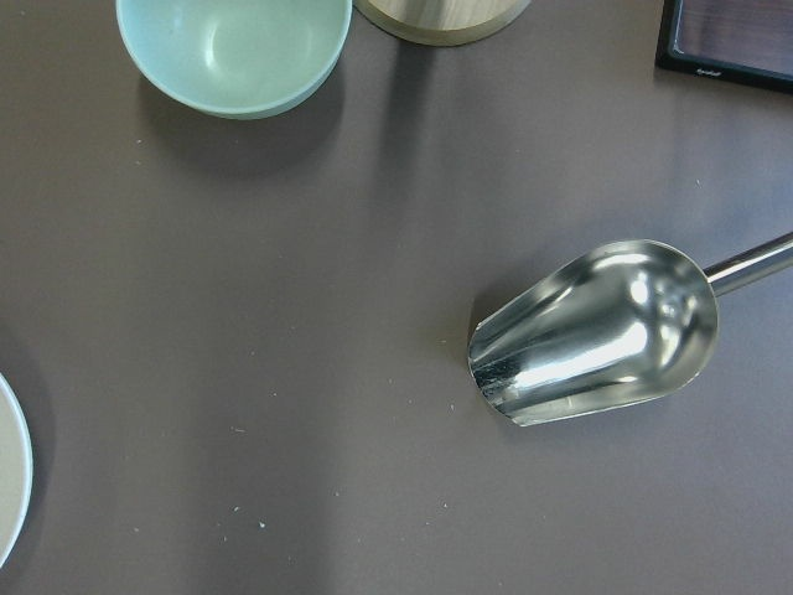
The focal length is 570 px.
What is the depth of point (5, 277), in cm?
37.4
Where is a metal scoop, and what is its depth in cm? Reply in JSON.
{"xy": [595, 327], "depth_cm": 36.8}
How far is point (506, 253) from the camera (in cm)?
38.7
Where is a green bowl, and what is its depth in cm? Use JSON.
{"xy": [233, 50], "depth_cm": 37.9}
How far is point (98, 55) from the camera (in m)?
0.384
